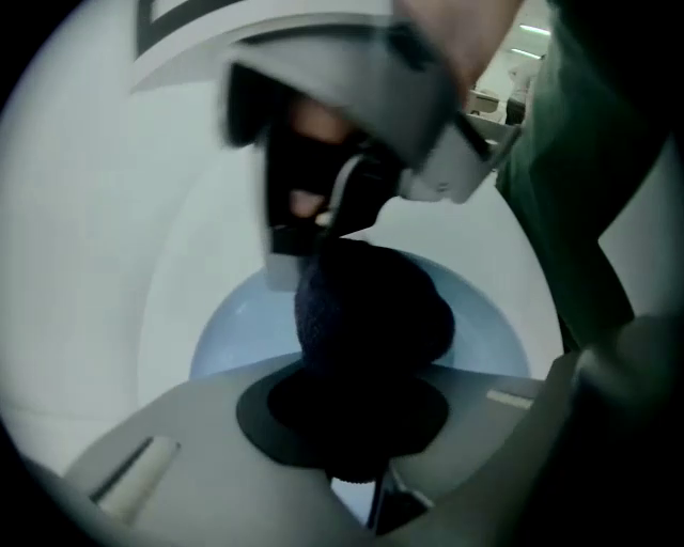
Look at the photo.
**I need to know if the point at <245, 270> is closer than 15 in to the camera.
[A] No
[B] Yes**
B

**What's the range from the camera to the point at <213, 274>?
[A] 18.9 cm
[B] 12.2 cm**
A

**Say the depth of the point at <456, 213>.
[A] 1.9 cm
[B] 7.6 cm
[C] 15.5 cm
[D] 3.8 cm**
C

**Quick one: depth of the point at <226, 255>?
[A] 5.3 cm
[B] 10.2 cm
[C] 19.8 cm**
C

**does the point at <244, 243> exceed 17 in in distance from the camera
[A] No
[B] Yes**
A

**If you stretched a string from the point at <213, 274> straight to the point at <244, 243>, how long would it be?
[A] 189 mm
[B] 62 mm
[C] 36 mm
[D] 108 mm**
B

